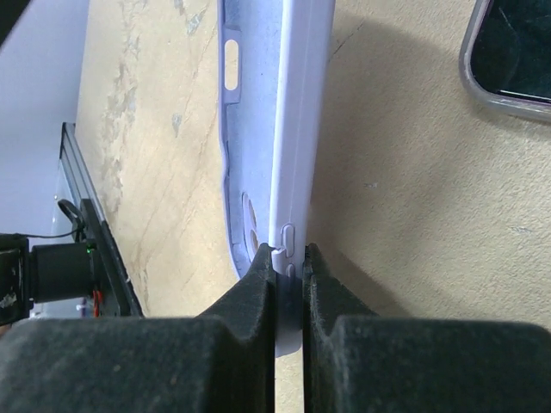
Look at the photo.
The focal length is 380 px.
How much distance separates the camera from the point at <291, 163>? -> approx. 9.8cm
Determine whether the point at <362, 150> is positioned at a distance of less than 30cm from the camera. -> yes
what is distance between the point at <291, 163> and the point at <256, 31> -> approx. 8.1cm
